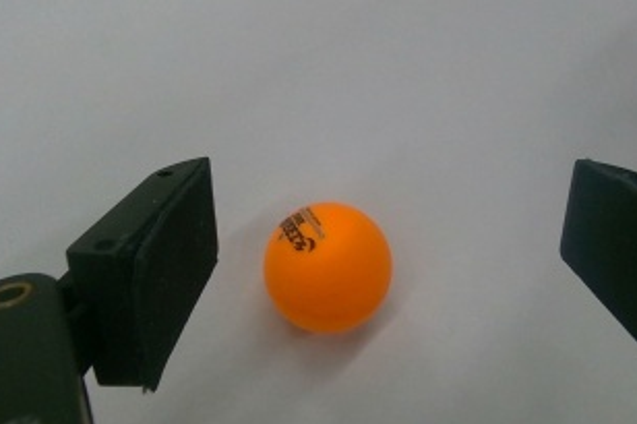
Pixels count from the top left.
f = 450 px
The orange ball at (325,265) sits 0.13 meters from the camera.
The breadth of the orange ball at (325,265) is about 0.04 meters.
